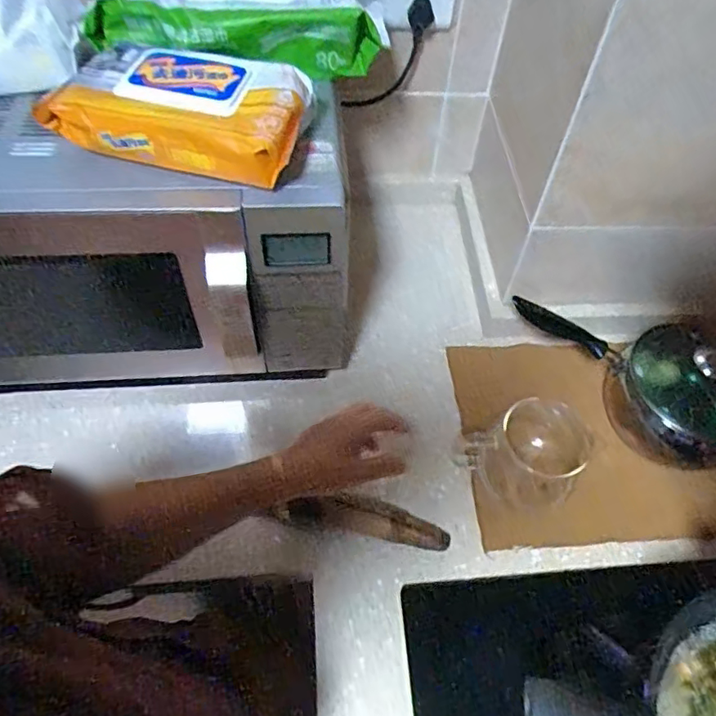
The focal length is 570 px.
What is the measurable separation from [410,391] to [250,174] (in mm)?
358

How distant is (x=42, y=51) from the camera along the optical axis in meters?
0.53

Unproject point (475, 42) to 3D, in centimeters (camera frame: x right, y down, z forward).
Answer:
(15.6, -41.8, 74.9)

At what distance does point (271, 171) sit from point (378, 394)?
33.8 cm

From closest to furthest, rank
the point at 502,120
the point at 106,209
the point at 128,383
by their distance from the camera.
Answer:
the point at 106,209 → the point at 128,383 → the point at 502,120

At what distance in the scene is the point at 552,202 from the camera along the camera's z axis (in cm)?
63.7

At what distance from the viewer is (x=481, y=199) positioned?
0.92 metres

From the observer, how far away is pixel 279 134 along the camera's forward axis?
0.48 metres

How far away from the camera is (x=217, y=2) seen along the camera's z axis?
0.56m

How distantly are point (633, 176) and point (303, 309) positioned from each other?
393mm

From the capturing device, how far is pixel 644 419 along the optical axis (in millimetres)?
670

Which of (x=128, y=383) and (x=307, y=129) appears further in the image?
(x=128, y=383)

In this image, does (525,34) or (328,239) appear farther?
(525,34)

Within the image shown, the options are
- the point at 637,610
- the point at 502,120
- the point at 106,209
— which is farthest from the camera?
the point at 502,120

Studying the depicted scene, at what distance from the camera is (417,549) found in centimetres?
61.7

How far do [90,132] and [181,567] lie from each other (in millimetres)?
421

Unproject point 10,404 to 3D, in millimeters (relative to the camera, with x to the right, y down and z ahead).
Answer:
(-404, 53, 685)

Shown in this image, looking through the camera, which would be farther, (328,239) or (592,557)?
(592,557)

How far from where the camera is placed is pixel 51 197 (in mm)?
489

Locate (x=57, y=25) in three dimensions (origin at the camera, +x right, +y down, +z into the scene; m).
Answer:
(-0.273, -0.302, 0.528)

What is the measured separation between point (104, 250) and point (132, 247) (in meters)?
0.03

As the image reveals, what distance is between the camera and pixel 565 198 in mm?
638

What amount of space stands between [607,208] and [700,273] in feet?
0.59
